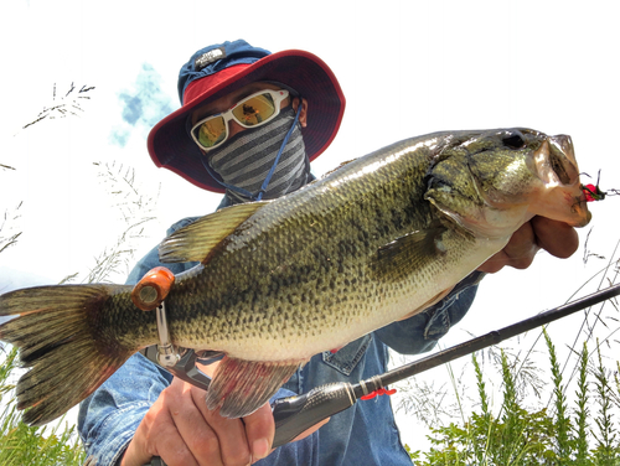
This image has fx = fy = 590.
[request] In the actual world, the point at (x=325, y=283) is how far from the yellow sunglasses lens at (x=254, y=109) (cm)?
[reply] 44.9
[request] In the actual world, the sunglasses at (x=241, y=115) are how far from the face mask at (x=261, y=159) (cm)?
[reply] 7.1
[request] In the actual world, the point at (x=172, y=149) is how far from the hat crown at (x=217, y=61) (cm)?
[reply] 16.8
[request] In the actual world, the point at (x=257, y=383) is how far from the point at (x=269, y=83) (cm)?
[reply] 56.1
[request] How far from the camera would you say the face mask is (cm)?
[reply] 85.9
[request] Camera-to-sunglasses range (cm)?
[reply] 86.5
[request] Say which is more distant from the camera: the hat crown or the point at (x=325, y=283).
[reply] hat crown
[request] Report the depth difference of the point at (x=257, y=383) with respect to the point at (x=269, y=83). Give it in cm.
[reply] -43.2
